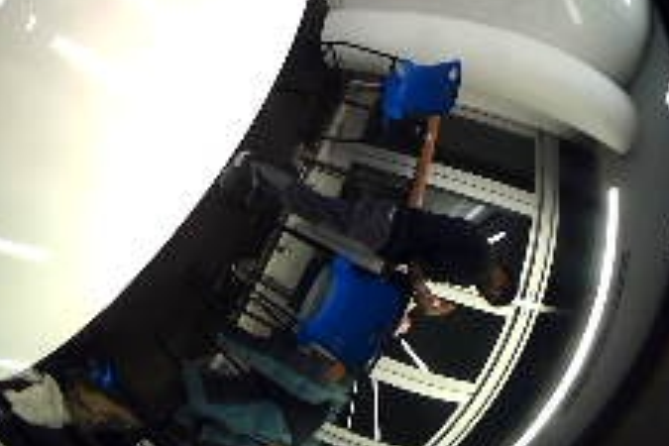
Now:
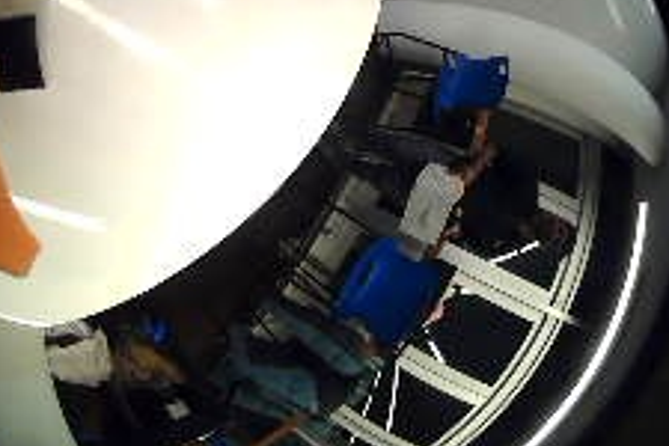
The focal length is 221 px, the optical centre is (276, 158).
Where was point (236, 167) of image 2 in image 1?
[77, 224]
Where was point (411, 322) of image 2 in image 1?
[378, 343]
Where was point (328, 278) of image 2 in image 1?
[286, 299]
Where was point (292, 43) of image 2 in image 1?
[156, 27]
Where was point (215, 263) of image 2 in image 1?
[160, 296]
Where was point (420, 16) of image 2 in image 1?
[366, 24]
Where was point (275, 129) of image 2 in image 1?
[133, 161]
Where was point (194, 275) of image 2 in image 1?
[139, 311]
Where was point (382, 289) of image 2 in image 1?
[341, 313]
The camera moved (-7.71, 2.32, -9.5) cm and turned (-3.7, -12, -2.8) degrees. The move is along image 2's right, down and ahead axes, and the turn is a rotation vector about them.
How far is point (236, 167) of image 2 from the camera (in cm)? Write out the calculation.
In image 1: (77, 224)
Lens distortion: too large to triangulate
Estimated depth: about 25.4 cm
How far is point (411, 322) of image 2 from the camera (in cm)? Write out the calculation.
In image 1: (378, 343)
Lens distortion: too large to triangulate
Estimated depth: about 75.7 cm
